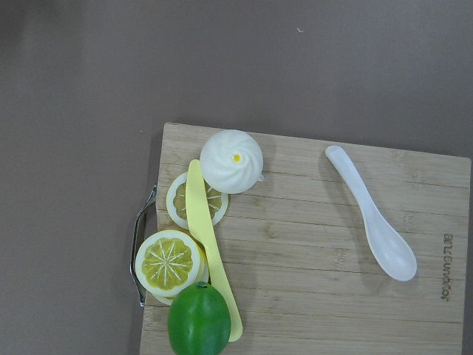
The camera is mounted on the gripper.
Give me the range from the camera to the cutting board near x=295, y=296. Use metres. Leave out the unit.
0.342
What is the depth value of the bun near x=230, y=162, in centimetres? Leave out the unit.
30.2
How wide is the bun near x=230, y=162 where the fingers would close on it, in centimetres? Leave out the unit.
5.8
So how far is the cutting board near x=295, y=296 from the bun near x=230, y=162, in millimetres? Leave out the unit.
152
